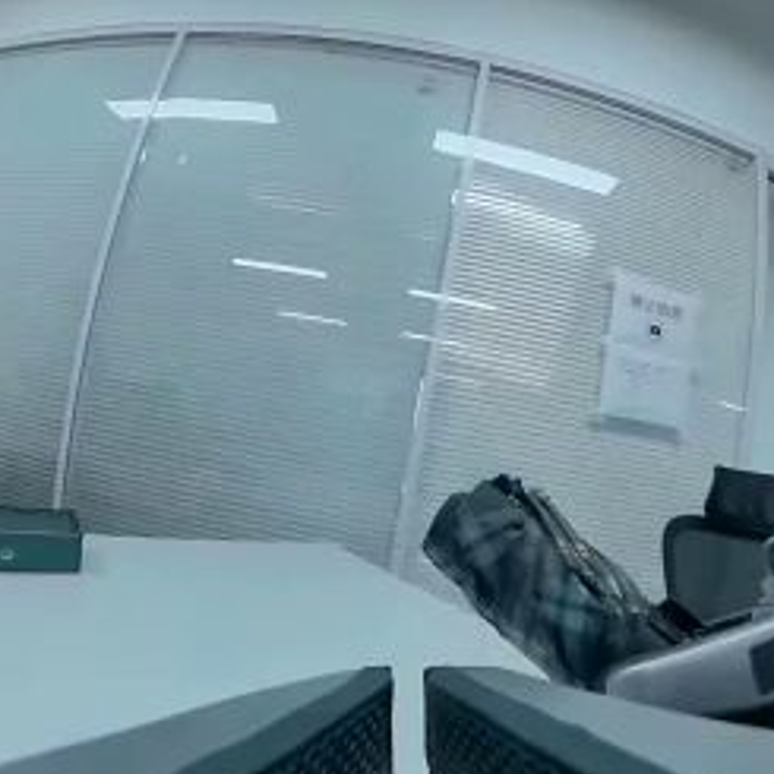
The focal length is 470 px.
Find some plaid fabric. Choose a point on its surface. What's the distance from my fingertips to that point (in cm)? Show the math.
Where the fingertips would meet: pixel (433, 656), depth ≈ 11.0 cm
Plaid fabric: pixel (548, 592), depth ≈ 18.8 cm
Forward = object depth − fingertip depth = 18.8 − 11.0 = 7.8 cm
Right of the fingertips ≈ 5.3 cm
Down from the fingertips ≈ 1.1 cm
Total distance = √(forward² + right² + down²) = √(7.8² + 5.3² + 1.1²) = 9.5 cm
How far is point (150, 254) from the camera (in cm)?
133.4
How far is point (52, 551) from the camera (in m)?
0.657
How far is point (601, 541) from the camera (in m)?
1.389
